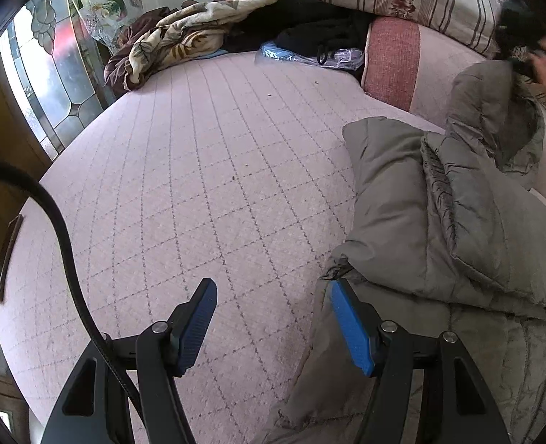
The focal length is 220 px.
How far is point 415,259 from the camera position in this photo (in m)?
0.12

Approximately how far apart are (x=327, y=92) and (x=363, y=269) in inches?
12.93

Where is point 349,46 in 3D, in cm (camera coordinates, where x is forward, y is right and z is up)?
(37.1, 17.4, 40.7)

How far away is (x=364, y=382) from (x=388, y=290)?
5.8cm

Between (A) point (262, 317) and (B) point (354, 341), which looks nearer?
(B) point (354, 341)

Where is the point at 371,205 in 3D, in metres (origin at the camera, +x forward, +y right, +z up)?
(0.141, 0.067, 0.011)

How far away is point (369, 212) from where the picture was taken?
0.458ft

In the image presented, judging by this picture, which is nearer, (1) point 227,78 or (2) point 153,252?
(2) point 153,252

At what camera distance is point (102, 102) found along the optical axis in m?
0.58

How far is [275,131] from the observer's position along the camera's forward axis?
0.26 m

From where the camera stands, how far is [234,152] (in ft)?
0.79

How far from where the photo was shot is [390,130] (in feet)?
0.58

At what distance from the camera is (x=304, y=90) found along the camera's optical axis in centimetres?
32.4

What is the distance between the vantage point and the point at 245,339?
137 millimetres

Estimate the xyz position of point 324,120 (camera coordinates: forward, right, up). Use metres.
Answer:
(0.283, 0.072, 0.142)

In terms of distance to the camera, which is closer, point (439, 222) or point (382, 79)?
point (439, 222)

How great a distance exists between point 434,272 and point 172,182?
24.5cm

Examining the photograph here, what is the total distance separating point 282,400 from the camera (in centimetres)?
11.3

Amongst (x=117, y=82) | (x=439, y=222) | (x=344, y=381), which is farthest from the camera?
(x=117, y=82)

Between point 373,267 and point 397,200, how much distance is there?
5.0 cm

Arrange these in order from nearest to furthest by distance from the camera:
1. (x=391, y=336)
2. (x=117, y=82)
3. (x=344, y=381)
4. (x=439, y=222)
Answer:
(x=391, y=336)
(x=344, y=381)
(x=439, y=222)
(x=117, y=82)

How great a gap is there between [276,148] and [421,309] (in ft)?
0.70

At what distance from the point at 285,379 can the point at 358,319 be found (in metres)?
0.08
